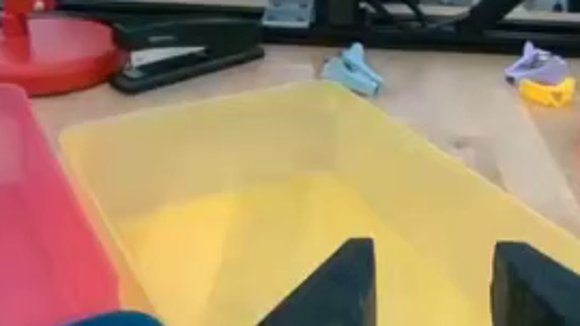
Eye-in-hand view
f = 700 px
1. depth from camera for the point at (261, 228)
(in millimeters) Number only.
442
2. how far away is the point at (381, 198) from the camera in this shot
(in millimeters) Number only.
448
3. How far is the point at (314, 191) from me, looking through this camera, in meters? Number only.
0.480
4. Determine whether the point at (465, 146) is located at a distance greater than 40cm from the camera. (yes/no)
Yes
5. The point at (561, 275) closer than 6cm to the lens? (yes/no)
No
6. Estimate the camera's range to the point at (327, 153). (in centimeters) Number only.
49.1
